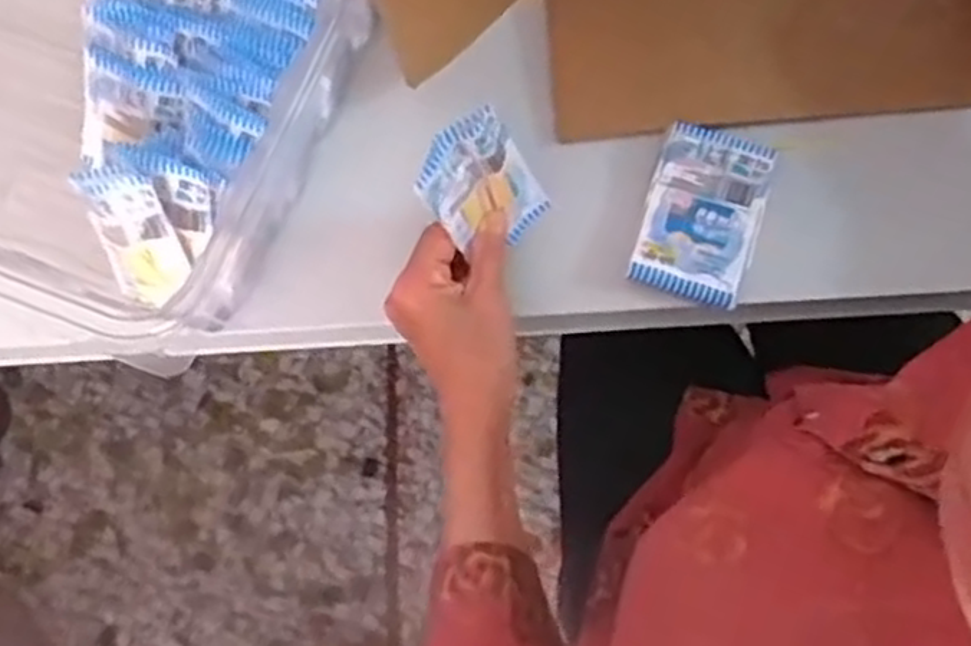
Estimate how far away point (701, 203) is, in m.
0.586
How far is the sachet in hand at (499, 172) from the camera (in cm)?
54.2
